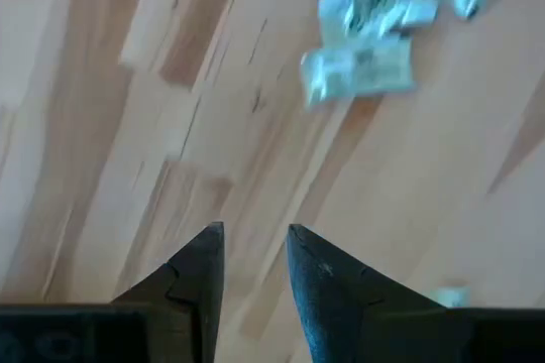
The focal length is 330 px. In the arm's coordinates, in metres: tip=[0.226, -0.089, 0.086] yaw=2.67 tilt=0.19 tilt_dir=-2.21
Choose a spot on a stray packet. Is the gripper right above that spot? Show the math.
Stray packet: at (359, 69)
Spot straight below the gripper: (242, 190)
Gap right in the picture ≈ 0.065 m
Gap up in the picture ≈ 0.070 m
Picture right, in the arm's axes = (cos(yaw), sin(yaw)) = (cos(2.67), sin(2.67)) = (-0.891, 0.454)
Picture up, in the arm's axes = (-sin(yaw), cos(yaw)) = (-0.454, -0.891)
Move = gap right × picture right + gap up × picture up = 0.065 × (-0.891, 0.454) + 0.070 × (-0.454, -0.891) = (-0.090, -0.033) m
New position = tip + move = (0.226, -0.089) + (-0.090, -0.033) = (0.136, -0.122) m
Length of the move = √((-0.090)² + (-0.033)²) = 0.096 m
Lined up (within 0.02 m)? 0.096 ≥ 0.02, so no
